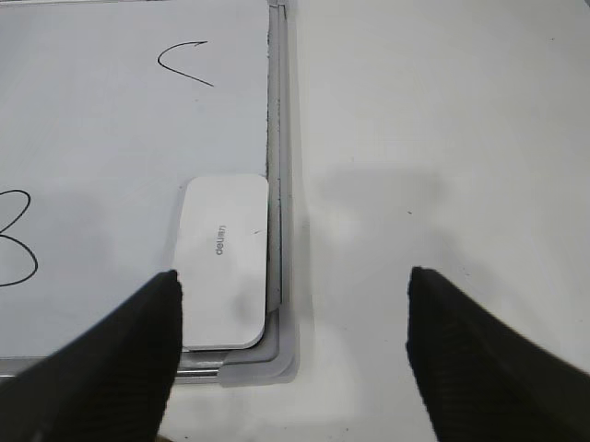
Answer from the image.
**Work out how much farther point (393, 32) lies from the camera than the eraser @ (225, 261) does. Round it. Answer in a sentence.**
That's about 19 cm.

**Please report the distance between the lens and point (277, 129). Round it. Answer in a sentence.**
I'd estimate 40 cm.

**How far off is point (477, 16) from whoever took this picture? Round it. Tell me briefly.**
49 cm or so.

